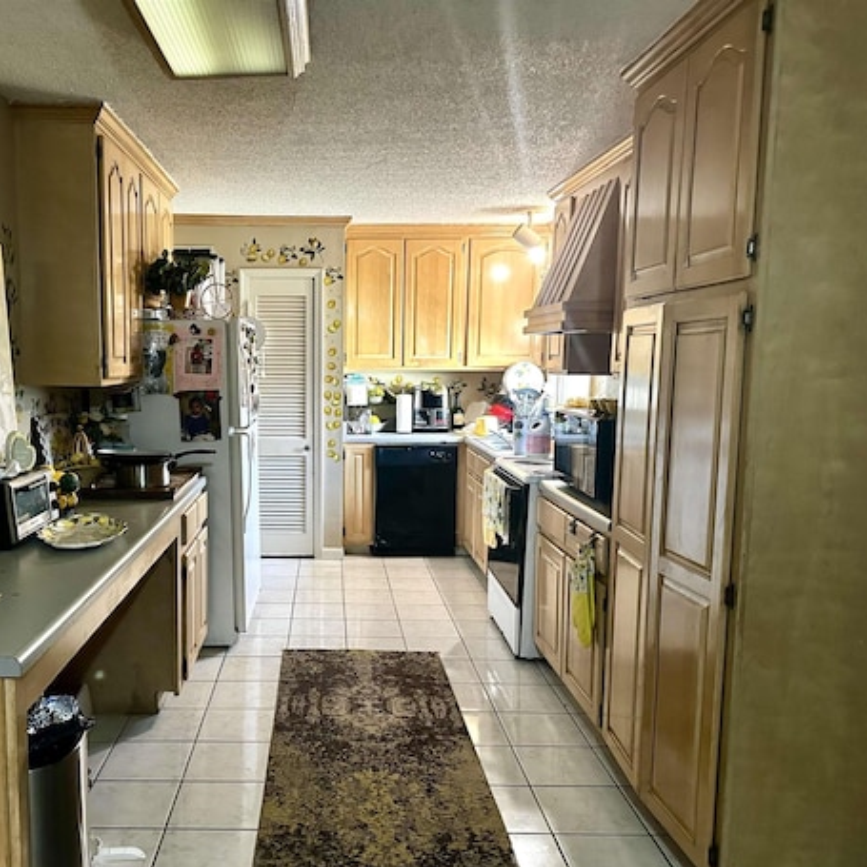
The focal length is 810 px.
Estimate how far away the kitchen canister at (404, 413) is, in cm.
616.0
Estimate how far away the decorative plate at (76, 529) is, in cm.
255.9
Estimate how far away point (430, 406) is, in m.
6.250
